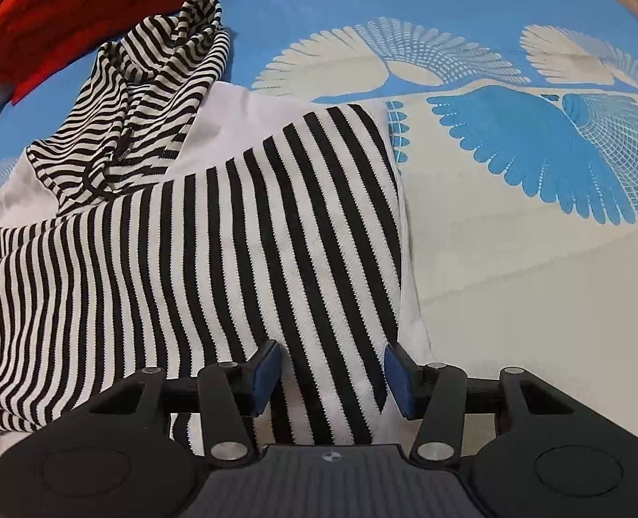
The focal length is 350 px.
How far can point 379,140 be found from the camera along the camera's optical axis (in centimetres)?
22.7

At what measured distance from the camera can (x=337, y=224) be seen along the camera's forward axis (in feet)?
0.666

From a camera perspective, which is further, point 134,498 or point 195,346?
point 195,346

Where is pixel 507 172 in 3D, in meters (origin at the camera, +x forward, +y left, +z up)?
(0.209, -0.127, 0.060)

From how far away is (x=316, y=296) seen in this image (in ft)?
0.609

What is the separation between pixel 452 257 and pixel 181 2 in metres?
0.674

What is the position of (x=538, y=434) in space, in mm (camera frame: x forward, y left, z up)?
(54, -44, -35)

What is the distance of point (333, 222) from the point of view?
20.4 centimetres

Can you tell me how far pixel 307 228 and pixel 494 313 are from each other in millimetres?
116

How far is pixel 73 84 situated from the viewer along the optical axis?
43.5 cm

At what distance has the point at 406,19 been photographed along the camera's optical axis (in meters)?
0.340

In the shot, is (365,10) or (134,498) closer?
(134,498)

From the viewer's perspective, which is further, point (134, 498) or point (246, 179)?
point (246, 179)

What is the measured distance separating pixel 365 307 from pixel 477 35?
34.3cm

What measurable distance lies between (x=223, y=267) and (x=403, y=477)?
0.173 meters

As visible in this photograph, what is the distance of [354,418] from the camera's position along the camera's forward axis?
0.152 metres

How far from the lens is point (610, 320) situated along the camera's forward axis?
149mm

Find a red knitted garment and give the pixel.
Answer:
(93, 5)
